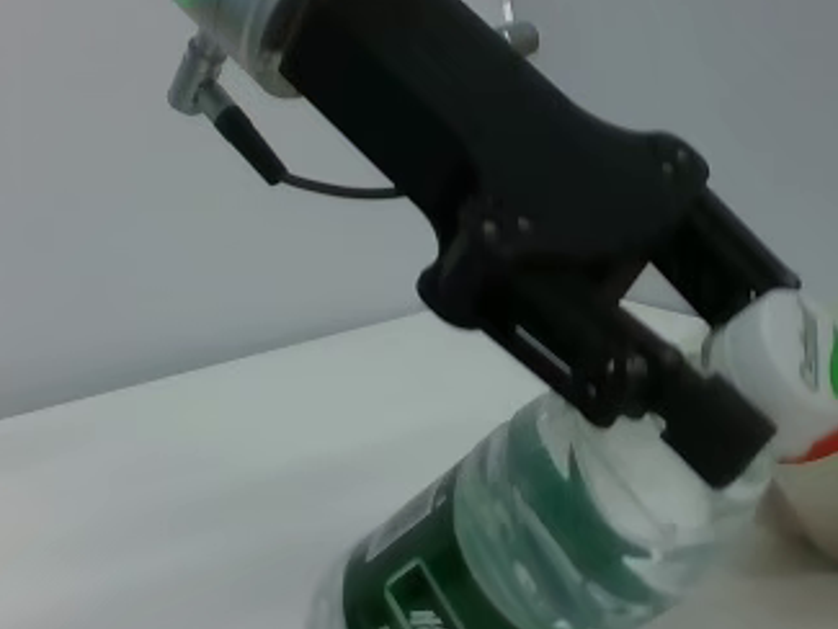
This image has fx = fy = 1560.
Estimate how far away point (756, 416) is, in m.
0.318
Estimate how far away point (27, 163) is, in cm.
84.8
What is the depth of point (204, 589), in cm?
57.0
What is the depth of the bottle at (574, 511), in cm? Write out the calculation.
Real span ≈ 5.6 cm
Edge pixels: (513, 418), (646, 621)
Apparent span = √((646 - 513)² + (621 - 418)²) = 243 px
Depth = focal length · real span / apparent span = 1560 · 5.6 / 243 = 36.0 cm
